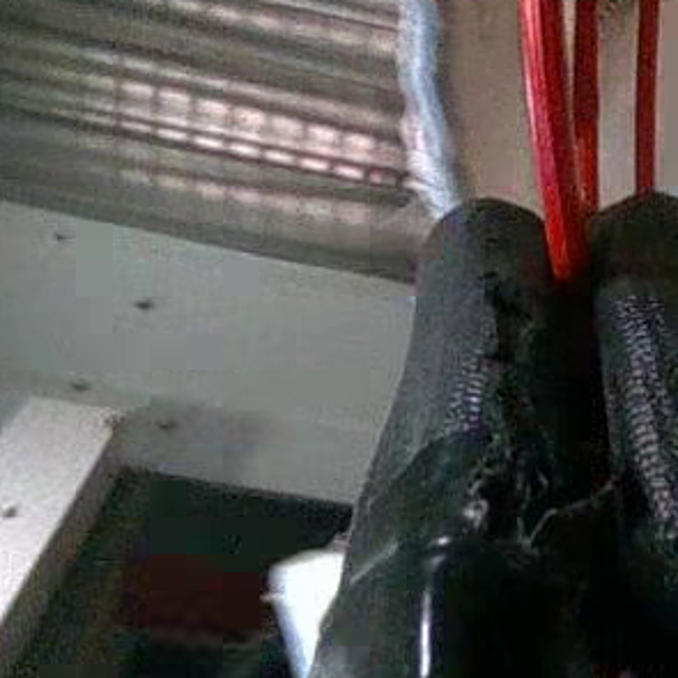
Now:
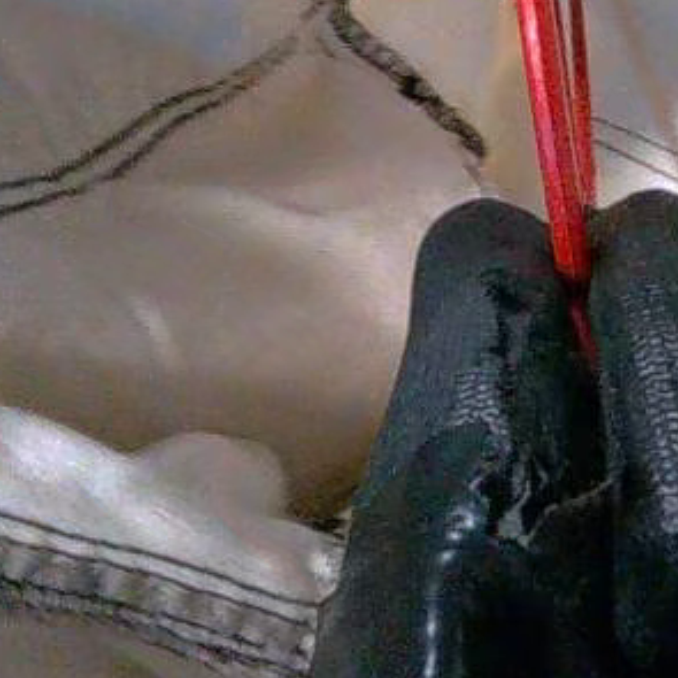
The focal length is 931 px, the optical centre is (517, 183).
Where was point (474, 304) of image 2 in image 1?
on the gripper
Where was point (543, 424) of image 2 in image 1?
on the gripper
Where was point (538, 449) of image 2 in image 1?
on the gripper
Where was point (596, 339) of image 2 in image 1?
on the gripper
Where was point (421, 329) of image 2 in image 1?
on the gripper
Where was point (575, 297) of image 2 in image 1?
on the gripper
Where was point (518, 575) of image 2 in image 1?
on the gripper
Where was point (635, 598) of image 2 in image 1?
on the gripper
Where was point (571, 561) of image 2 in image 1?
on the gripper
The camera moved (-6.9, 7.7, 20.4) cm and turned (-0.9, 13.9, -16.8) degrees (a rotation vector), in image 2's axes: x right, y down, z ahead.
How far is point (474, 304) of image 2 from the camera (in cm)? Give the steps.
In image 1: it moves with the camera, so can't triangulate
Depth ≈ 7.2 cm
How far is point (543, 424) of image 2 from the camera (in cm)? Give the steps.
In image 1: it moves with the camera, so can't triangulate
Depth ≈ 6.1 cm
